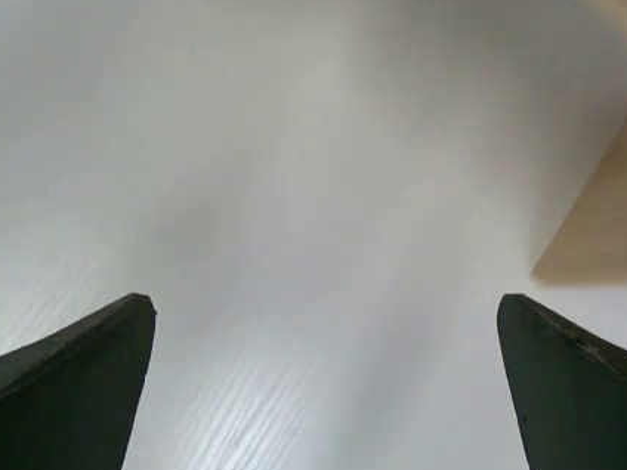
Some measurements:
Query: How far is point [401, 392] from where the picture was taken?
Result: 390 mm.
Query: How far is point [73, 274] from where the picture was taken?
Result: 339 mm.
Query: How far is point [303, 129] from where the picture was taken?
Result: 390 mm.
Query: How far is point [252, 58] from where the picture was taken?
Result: 385 mm.
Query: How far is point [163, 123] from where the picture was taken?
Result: 364 mm.
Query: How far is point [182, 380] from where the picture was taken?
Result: 350 mm.
